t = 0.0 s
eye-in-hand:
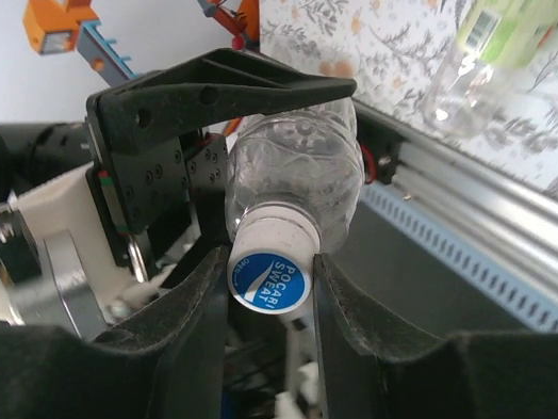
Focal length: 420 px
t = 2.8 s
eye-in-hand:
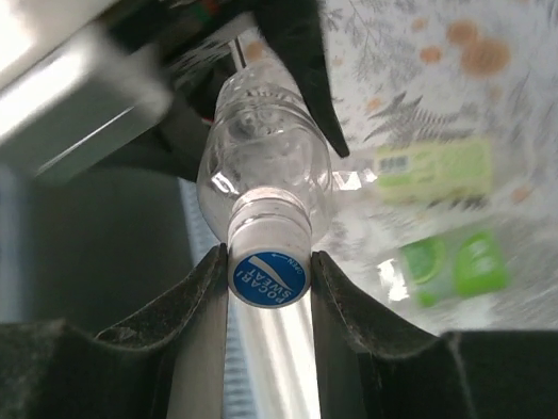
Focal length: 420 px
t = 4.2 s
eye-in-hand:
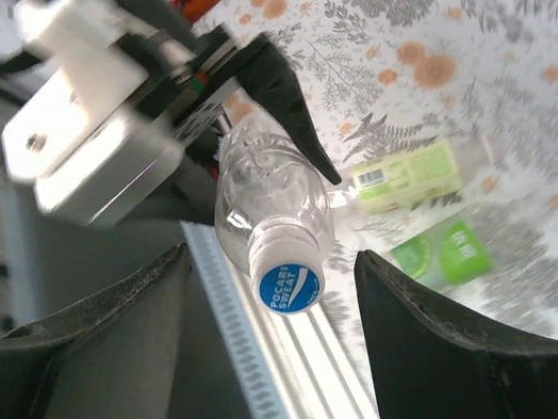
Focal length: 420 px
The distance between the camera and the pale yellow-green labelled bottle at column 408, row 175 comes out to 41.1 centimetres.
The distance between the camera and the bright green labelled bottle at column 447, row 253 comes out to 37.9 centimetres.
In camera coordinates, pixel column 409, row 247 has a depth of 39.7 centimetres.
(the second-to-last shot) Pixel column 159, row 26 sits 8.9 centimetres from the camera.
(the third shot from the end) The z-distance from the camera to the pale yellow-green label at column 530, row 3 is 27.1 centimetres.
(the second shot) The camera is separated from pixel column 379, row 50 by 49.2 centimetres.
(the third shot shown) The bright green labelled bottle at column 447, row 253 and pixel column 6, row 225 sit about 82.3 centimetres from each other.
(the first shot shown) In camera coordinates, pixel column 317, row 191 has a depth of 16.9 centimetres.
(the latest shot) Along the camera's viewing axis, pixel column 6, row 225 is 82.2 centimetres out.
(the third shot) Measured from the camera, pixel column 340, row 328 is 46.3 centimetres away.
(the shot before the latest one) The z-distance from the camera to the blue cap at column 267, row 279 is 13.3 centimetres.
